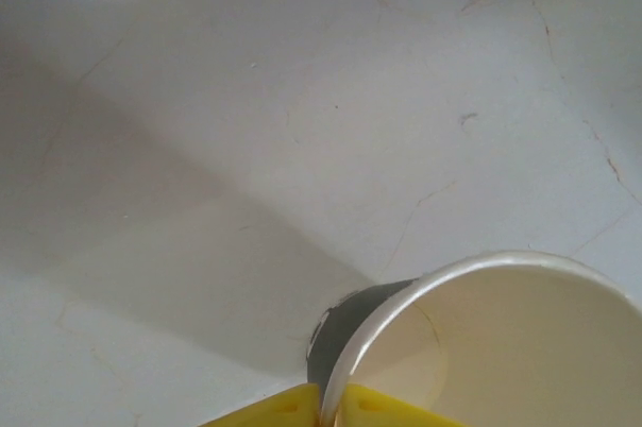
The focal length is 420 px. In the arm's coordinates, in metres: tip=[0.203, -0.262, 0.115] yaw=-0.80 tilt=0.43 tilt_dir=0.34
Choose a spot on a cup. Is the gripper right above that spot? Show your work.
Cup: at (534, 346)
Going straight down, the gripper lands at: (328, 405)
Offset right in the picture ≈ 0.066 m
Offset up in the picture ≈ 0.002 m
Picture right, in the arm's axes = (cos(yaw), sin(yaw)) = (cos(-0.80), sin(-0.80)) = (0.697, -0.717)
Picture up, in the arm's axes = (-sin(yaw), cos(yaw)) = (0.717, 0.697)
Move = offset right × picture right + offset up × picture up = 0.066 × (0.697, -0.717) + 0.002 × (0.717, 0.697) = (0.047, -0.046) m
New position = tip + move = (0.203, -0.262) + (0.047, -0.046) = (0.250, -0.308) m
Distance to move = √(0.047² + (-0.046)²) = 0.066 m
Lined up (within 0.02 m)? 0.066 ≥ 0.02, so no
